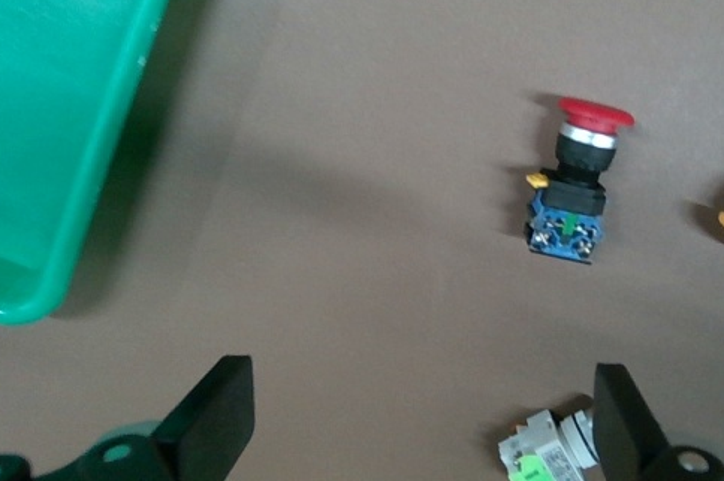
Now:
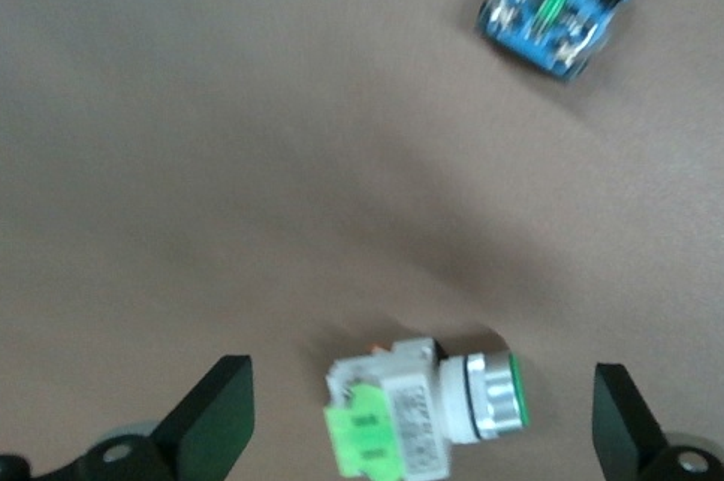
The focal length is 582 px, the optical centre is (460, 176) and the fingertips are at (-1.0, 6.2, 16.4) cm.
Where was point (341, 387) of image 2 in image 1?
[512, 460]
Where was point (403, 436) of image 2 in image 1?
[556, 476]
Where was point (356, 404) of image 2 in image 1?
[524, 467]
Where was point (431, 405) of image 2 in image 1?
[566, 453]
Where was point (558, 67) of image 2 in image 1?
[583, 256]
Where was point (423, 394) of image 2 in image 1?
[560, 450]
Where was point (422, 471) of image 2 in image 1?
out of view
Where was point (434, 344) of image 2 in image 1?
[550, 413]
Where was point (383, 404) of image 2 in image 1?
[540, 462]
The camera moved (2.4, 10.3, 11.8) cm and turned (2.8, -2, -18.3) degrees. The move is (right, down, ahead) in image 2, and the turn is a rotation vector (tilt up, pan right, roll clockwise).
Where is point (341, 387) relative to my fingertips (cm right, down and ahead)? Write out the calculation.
Same point in image 1: (512, 460)
Lens distortion: small
Corrected for the turn = (512, 460) rotated by (-2.8, 2, 18.3) degrees = (435, 501)
Parallax in y = 501 − 387 = 114 px
Pixels from centre = 501 − 176 = 325 px
Depth = (focal length × move down − pixels from centre × move ahead) ÷ parallax = (582 × 10.3 − 325 × 11.8) ÷ 114 = (5994.6 − 3835) ÷ 114 = 2159.6 ÷ 114 = 18.9 cm
Right of the camera = (x − centre x) × depth ÷ focal length = (341 − 460) × 18.9 ÷ 582 = -3.9 cm
Down from the camera = (y − centre y) × depth ÷ focal length = (387 − 176) × 18.9 ÷ 582 = 6.9 cm
From the fingertips = (right, down, depth) − fingertips = (-3.9, 6.9, 18.9) − (-1.0, 6.2, 16.4) = (-2.9, 0.7, 2.5) cm
Is that point where the fingertips would close? no
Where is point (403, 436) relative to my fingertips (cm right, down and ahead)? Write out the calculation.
Same point in image 1: (556, 476)
Lens distortion: small
Corrected for the turn = (556, 476) rotated by (-2.8, 2, 18.3) degrees = (473, 533)
Parallax in y = 533 − 436 = 97 px
Pixels from centre = 533 − 176 = 357 px
Depth = (focal length × move down − pixels from centre × move ahead) ÷ parallax = (582 × 10.3 − 357 × 11.8) ÷ 97 = (5994.6 − 4212.6) ÷ 97 = 1782 ÷ 97 = 18.4 cm
Right of the camera = (x − centre x) × depth ÷ focal length = (403 − 460) × 18.4 ÷ 582 = -1.8 cm
Down from the camera = (y − centre y) × depth ÷ focal length = (436 − 176) × 18.4 ÷ 582 = 8.2 cm
From the fingertips = (right, down, depth) − fingertips = (-1.8, 8.2, 18.4) − (-1.0, 6.2, 16.4) = (-0.8, 2.0, 2.0) cm
Is that point where the fingertips would close? no
